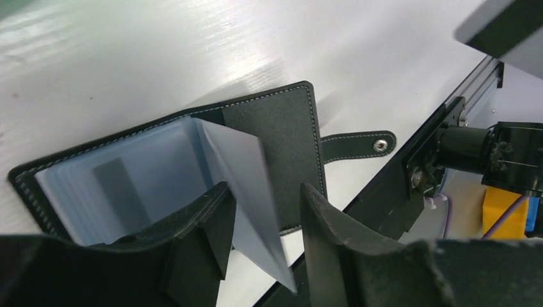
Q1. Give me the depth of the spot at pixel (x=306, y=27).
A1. Approximately 20.6 cm.

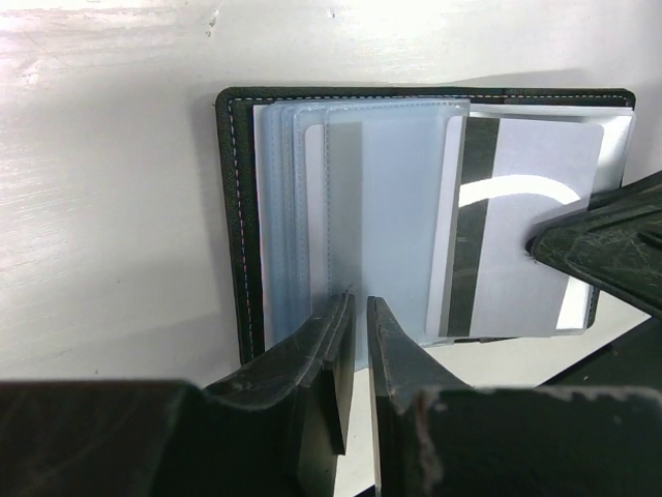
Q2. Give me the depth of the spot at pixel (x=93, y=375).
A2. Approximately 13.6 cm.

